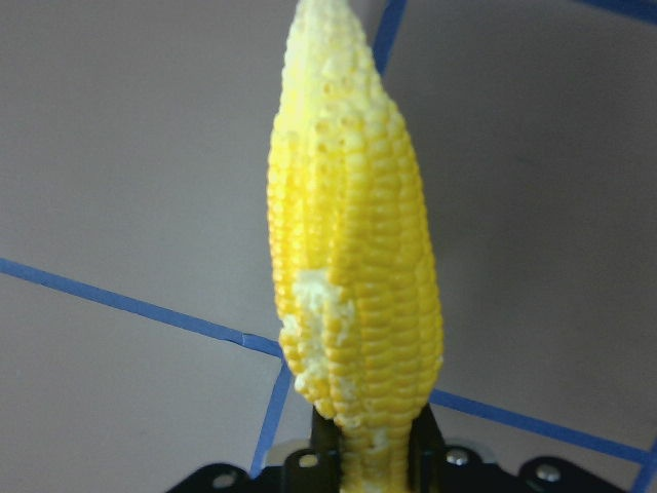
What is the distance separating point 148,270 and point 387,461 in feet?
0.737

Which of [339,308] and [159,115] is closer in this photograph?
[339,308]

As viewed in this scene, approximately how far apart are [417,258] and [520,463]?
253 millimetres

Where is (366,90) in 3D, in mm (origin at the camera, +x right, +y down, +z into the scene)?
(9, -38, 114)

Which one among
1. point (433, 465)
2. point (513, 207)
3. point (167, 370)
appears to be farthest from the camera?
point (167, 370)

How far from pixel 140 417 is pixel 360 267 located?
280mm

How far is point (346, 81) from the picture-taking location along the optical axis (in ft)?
0.372

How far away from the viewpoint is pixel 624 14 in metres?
0.246

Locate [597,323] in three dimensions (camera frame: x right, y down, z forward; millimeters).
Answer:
(159, 44, 283)

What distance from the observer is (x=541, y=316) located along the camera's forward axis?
28.6 centimetres

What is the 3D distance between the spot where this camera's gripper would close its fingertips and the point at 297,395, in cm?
16.3

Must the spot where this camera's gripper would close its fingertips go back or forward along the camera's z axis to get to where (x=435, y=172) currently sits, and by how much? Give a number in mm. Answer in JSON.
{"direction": "forward", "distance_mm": 113}

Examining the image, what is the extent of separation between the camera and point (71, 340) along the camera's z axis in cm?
32.2

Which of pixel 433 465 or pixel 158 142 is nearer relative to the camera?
pixel 433 465

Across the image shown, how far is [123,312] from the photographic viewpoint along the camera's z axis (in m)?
0.314

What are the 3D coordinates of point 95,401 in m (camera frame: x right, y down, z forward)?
(-0.164, 0.106, 0.331)

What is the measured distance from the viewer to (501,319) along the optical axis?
28.9 centimetres

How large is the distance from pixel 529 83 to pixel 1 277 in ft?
1.147

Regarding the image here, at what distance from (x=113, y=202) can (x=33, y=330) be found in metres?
0.110

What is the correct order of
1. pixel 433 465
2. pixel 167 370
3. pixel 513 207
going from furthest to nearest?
1. pixel 167 370
2. pixel 513 207
3. pixel 433 465

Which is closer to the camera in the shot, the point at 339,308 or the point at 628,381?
the point at 339,308

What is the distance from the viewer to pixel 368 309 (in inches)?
4.65

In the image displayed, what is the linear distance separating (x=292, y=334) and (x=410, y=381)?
0.034 m

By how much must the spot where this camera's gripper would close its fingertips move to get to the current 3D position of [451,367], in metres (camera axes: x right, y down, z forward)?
(0.063, 0.017, 0.139)

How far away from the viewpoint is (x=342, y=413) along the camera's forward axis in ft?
0.416

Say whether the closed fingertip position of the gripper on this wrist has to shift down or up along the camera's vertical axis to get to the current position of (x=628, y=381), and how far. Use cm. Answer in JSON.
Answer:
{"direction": "down", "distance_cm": 2.4}

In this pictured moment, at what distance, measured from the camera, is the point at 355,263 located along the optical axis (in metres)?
0.115
